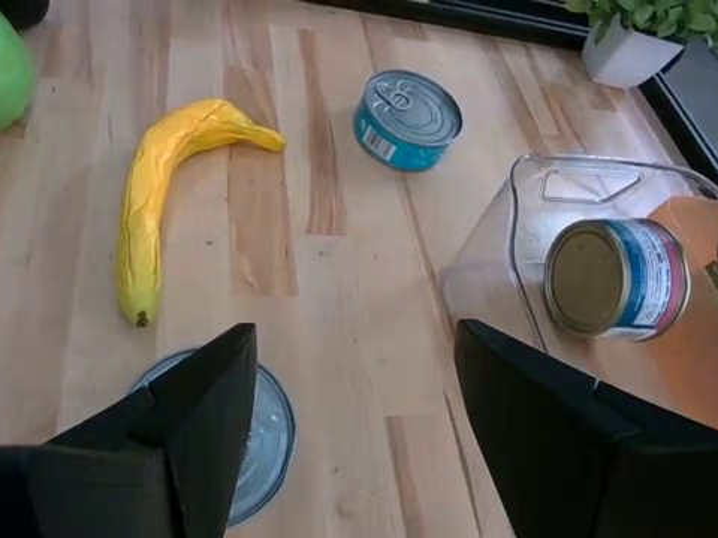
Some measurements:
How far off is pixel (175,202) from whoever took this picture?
I'd say 12.5 in.

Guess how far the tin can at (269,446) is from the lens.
Estimated at 9.2 in.

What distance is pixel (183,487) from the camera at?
It's about 2.4 in away.

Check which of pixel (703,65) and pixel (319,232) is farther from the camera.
The more distant is pixel (703,65).

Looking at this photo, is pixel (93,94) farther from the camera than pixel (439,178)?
No.

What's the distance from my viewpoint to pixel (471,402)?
Close to 3.9 in.

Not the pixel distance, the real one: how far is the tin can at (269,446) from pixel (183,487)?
Estimated: 7.2 in.

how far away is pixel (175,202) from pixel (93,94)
My estimate is 4.4 in.

